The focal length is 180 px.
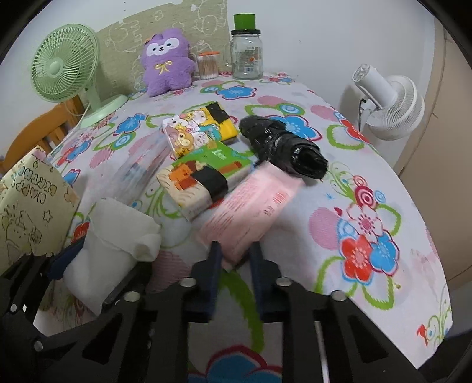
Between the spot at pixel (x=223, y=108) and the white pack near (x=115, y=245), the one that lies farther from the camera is the spot at pixel (x=223, y=108).
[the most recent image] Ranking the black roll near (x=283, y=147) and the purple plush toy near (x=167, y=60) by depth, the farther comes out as the purple plush toy.
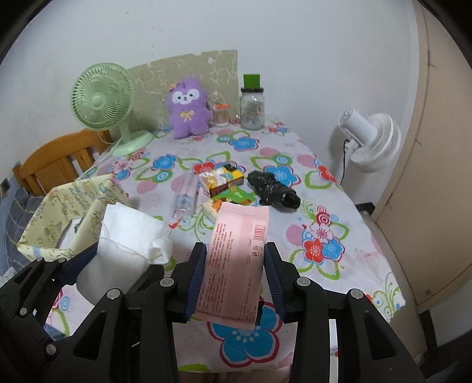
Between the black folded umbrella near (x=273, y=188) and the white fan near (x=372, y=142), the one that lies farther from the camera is the white fan.
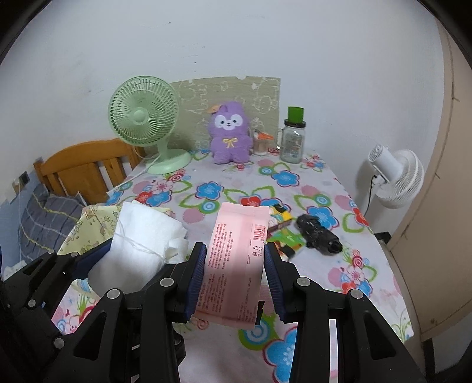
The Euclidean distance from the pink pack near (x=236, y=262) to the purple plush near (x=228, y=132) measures 507 mm.
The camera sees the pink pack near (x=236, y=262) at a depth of 112 mm.
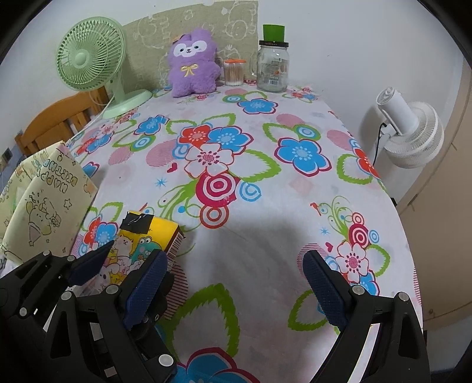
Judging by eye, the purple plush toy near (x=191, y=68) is 354 mm from the camera.
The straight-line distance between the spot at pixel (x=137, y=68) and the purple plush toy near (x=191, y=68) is 265 mm.
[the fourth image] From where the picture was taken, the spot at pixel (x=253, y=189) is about 197 mm away.
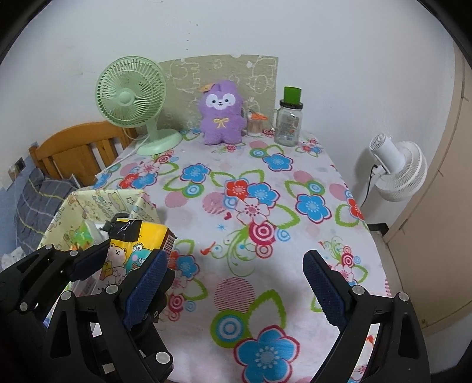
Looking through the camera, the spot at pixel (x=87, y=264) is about 91 mm away.
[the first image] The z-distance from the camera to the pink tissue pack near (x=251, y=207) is 135 mm.
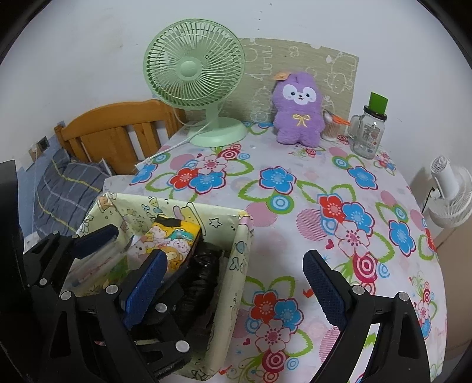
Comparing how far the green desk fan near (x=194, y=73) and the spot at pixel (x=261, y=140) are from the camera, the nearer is the green desk fan near (x=194, y=73).
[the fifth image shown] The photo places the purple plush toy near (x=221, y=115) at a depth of 500 mm.
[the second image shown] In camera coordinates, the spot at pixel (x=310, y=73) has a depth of 543 mm.
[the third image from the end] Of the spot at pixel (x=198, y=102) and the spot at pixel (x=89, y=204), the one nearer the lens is the spot at pixel (x=89, y=204).
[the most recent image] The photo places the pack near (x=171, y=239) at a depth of 157 mm.
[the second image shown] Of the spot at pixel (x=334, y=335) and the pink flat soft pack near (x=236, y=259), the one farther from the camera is the spot at pixel (x=334, y=335).
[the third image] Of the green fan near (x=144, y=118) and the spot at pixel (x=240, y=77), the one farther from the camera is the spot at pixel (x=240, y=77).
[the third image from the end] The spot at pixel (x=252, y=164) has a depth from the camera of 224 mm.
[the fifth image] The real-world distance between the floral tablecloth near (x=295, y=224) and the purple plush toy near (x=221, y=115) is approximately 380 mm.
